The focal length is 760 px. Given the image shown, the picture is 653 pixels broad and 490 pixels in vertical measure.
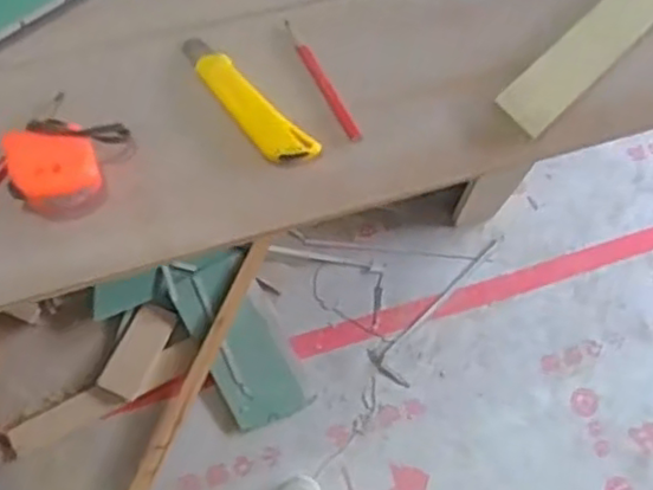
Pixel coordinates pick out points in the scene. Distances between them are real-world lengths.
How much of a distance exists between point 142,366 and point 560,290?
767 mm

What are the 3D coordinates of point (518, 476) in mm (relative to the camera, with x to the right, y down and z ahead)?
(340, 409, 1321)

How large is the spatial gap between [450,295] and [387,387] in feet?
0.67

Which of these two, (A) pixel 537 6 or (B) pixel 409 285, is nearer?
(A) pixel 537 6

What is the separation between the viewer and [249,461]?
1.31 metres

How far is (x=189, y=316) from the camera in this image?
133.4 cm

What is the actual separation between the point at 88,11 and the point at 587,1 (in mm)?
453

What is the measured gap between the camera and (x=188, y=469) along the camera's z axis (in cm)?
130.2

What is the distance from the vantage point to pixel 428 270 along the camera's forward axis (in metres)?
1.40

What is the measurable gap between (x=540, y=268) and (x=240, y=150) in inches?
35.66

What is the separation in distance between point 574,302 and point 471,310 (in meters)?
0.20

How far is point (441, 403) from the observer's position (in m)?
1.35

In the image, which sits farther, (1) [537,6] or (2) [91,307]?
(2) [91,307]

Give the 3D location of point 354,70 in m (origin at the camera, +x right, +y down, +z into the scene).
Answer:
(0.026, -0.157, 0.685)

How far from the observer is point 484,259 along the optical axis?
1404mm

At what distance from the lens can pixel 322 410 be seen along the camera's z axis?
1.34 m

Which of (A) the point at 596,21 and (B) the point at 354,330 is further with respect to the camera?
(B) the point at 354,330

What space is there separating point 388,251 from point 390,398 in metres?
0.27

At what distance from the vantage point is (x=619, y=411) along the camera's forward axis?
1372mm

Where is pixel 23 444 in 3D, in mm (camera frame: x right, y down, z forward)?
(-498, 329, 1290)

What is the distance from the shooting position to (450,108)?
678 millimetres
